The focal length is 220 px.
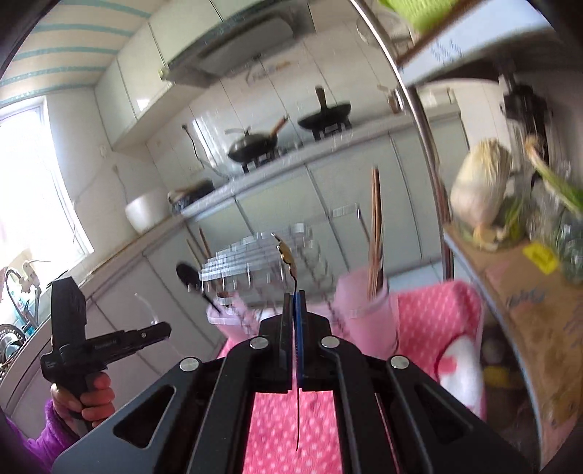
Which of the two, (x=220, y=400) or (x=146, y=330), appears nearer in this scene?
(x=220, y=400)

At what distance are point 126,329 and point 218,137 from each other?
1.412 metres

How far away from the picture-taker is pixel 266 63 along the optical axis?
3.869 feet

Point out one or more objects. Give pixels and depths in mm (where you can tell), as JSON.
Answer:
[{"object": "thin gold spoon", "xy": [286, 255]}, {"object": "pink dotted cloth", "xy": [430, 317], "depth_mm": 306}, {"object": "purple sleeve", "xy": [43, 443]}]

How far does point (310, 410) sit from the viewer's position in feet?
0.874

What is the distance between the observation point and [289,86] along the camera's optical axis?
1246 mm

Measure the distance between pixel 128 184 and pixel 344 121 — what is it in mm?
1617

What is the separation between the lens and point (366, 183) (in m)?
0.929

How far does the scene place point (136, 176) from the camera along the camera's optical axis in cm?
145.9

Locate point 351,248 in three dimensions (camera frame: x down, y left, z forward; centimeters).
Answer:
(3.5, -29.0, 109.5)

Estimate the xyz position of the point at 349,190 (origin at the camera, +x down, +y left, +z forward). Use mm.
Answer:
(-224, -251, 962)

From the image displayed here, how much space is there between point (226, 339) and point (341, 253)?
0.870m

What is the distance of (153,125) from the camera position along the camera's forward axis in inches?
53.59

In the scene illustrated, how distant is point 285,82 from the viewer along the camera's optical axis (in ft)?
4.049

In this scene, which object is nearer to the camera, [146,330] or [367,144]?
[146,330]

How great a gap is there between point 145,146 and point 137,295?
1.514 meters

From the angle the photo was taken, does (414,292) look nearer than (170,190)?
Yes

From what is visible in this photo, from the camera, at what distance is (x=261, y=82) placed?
4.117 feet
